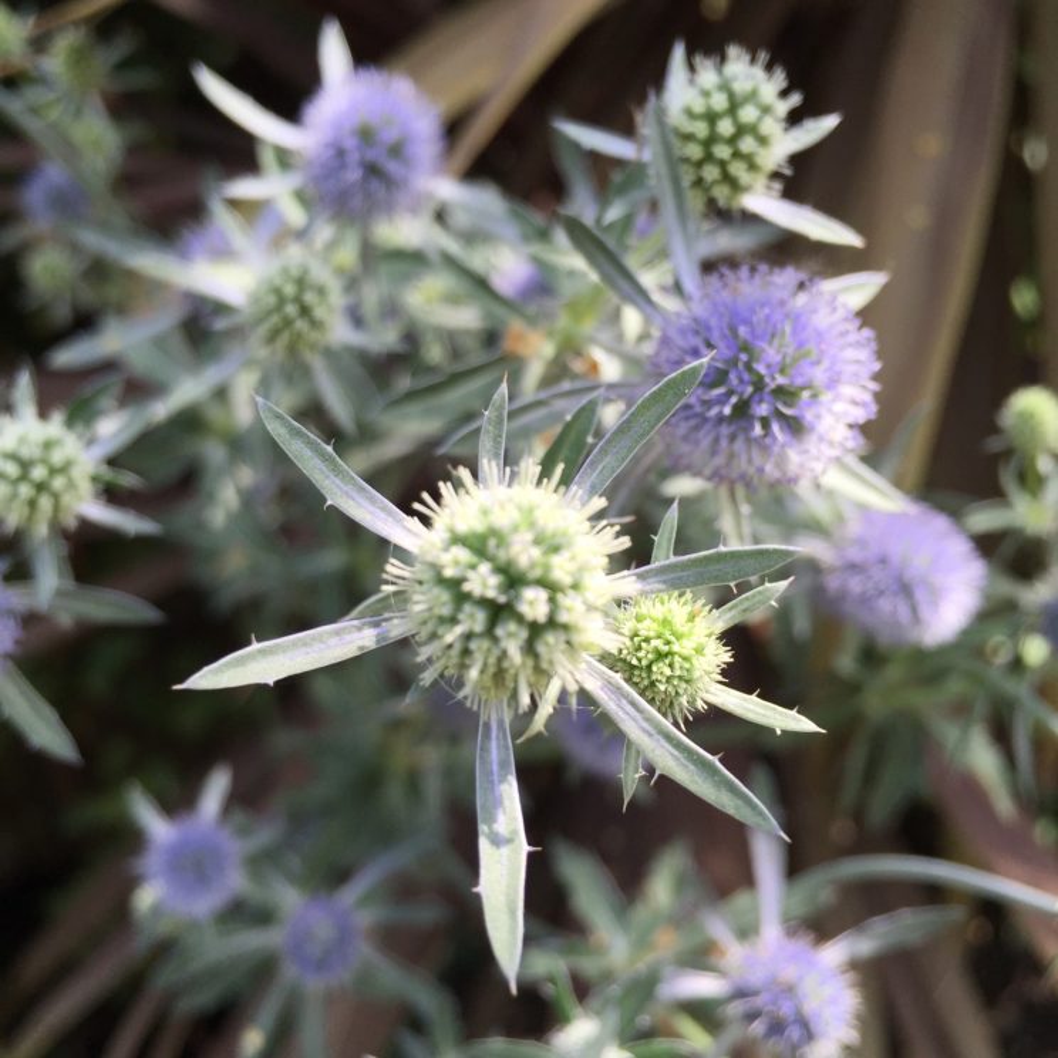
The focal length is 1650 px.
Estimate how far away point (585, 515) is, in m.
0.115
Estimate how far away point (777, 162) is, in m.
0.142
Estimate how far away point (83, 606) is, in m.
0.155
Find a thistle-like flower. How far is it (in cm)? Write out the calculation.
Position in the image: (514, 616)
Edges: (266, 403), (757, 825)
Size in the image = √((757 − 266)² + (825 − 403)²) = 647 px
Physical size ≈ 4.5 cm
Depth = focal length × physical size ÷ size in the image = 1650 × 4.5 ÷ 647 = 11.5 cm
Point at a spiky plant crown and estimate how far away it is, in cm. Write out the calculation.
Position in the image: (509, 583)
Edges: (495, 703), (524, 461)
Size in the image = √((524 − 495)² + (703 − 461)²) = 244 px
Physical size ≈ 1.7 cm
Depth = focal length × physical size ÷ size in the image = 1650 × 1.7 ÷ 244 = 11.5 cm
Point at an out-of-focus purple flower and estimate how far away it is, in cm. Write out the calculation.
Position in the image: (768, 377)
Edges: (762, 482), (774, 269)
Size in the image = √((774 − 762)² + (482 − 269)²) = 213 px
Physical size ≈ 1.7 cm
Depth = focal length × physical size ÷ size in the image = 1650 × 1.7 ÷ 213 = 13.2 cm
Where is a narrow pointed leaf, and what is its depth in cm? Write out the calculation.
Position in the image: (501, 841)
Edges: (492, 710), (512, 991)
Size in the image = √((512 − 492)² + (991 − 710)²) = 282 px
Physical size ≈ 1.9 cm
Depth = focal length × physical size ÷ size in the image = 1650 × 1.9 ÷ 282 = 11.1 cm
